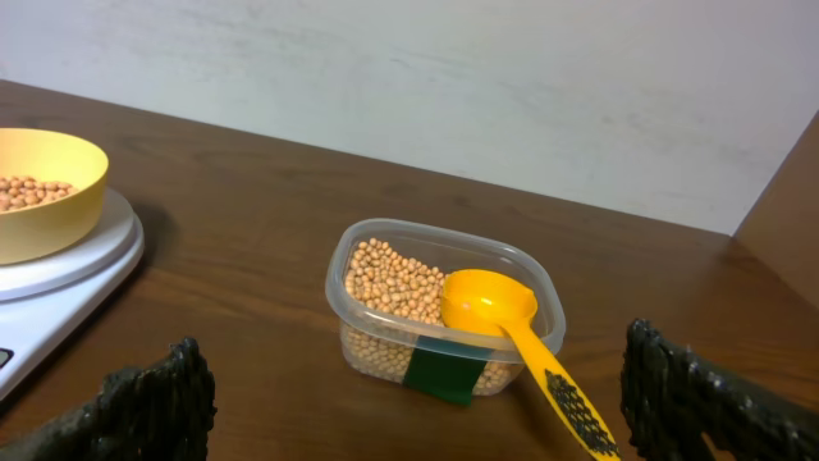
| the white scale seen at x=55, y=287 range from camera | 26 centimetres |
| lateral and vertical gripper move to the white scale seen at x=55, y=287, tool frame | 23 centimetres to the left and 7 centimetres down |
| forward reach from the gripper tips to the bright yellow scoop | 17 centimetres |
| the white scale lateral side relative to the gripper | Left |
